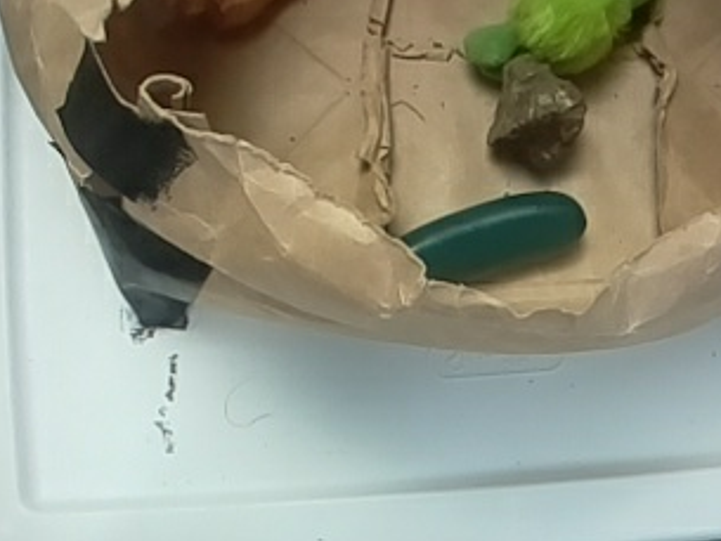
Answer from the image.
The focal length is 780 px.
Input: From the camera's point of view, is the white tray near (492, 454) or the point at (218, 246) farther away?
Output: the white tray near (492, 454)
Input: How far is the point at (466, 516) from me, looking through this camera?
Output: 0.278m
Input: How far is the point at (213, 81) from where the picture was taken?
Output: 0.316m
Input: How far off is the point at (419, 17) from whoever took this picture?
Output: 0.319m
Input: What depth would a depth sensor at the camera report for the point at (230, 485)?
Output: 0.289m
